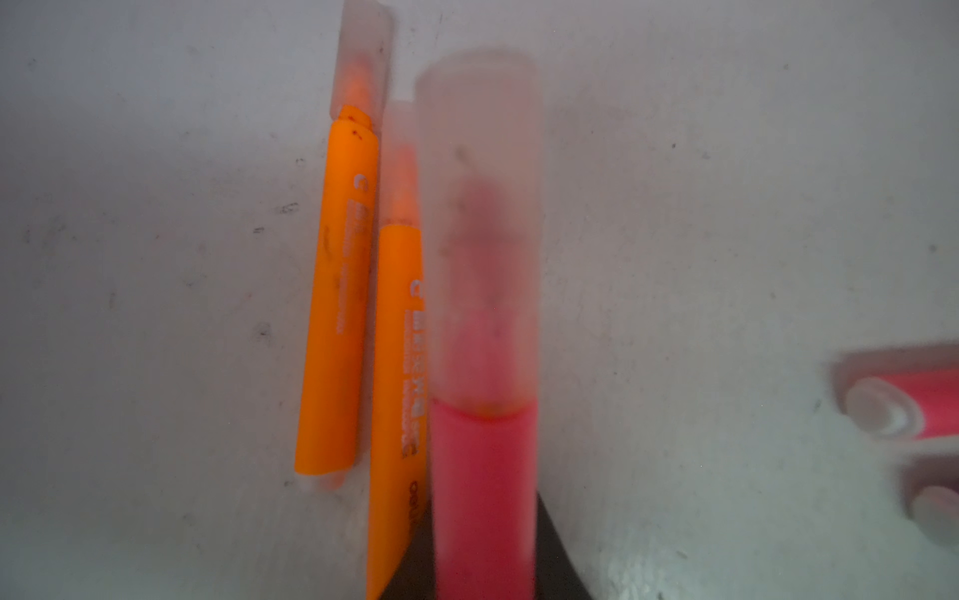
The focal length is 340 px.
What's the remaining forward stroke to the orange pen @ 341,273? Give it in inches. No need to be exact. 1 inch
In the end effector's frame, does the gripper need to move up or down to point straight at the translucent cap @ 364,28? Up
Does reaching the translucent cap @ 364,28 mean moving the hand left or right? Left
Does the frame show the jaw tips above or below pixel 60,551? Above
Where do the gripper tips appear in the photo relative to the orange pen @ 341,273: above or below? Below
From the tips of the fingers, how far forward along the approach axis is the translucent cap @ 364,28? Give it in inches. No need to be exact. 3 inches
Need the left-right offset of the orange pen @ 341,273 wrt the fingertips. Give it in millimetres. Left: 39 millimetres
